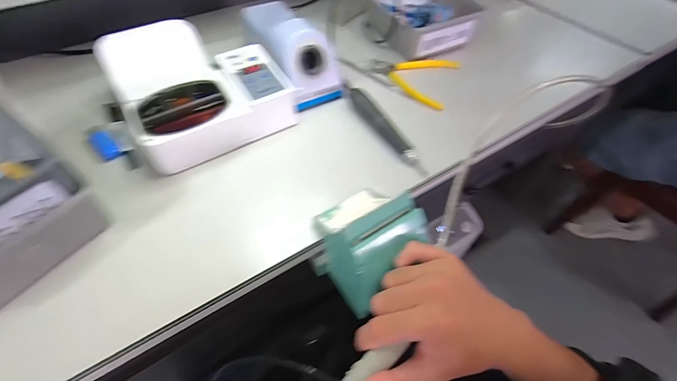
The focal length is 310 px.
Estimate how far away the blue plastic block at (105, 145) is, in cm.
41.0
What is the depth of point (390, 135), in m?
0.418
